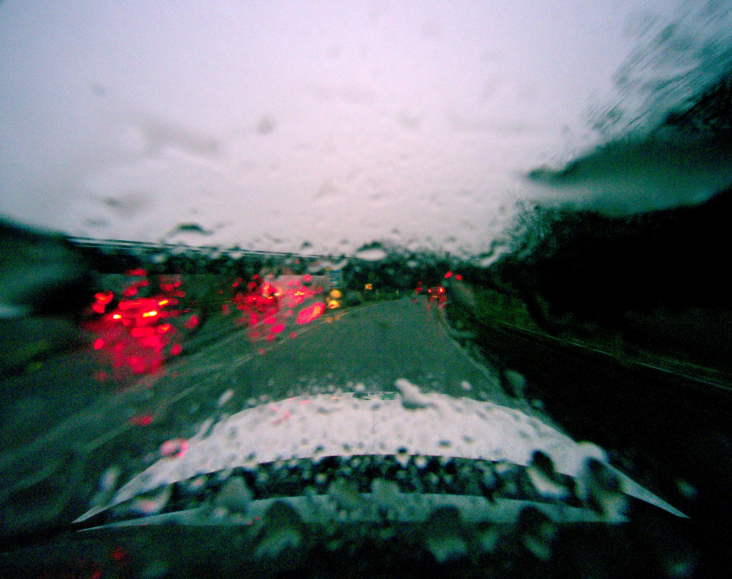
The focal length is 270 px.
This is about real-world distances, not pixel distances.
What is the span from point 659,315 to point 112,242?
4369cm

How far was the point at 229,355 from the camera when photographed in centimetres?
636

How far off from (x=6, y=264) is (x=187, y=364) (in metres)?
33.4

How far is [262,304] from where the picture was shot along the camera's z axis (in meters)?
21.3

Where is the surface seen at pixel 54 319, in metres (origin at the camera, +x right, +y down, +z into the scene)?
(-13.59, 1.34, 11.75)

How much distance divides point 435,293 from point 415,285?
84.2 feet

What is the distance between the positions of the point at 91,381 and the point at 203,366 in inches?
69.7

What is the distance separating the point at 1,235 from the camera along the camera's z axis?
23283mm

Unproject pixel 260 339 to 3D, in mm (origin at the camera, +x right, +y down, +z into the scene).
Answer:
(-3431, 1589, 8525)

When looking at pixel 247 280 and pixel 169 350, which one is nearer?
pixel 169 350

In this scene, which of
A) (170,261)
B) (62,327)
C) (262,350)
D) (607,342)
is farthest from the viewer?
(170,261)

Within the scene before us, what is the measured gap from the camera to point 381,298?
26422 millimetres

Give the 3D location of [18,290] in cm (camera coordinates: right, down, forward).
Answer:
(-4109, 32, 3189)

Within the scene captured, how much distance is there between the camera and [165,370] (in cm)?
548

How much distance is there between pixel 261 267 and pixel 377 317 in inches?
934

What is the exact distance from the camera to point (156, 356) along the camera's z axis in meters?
6.92

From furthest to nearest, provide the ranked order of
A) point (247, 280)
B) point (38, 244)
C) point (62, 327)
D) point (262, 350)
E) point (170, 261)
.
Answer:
point (247, 280) > point (170, 261) > point (38, 244) > point (62, 327) > point (262, 350)

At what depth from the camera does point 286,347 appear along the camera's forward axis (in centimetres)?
711

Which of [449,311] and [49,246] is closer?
[449,311]

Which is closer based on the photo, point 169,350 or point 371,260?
point 169,350

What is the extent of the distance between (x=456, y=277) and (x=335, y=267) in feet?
82.5

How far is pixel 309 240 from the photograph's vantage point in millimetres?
40499

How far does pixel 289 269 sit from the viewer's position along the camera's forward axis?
45.0 m
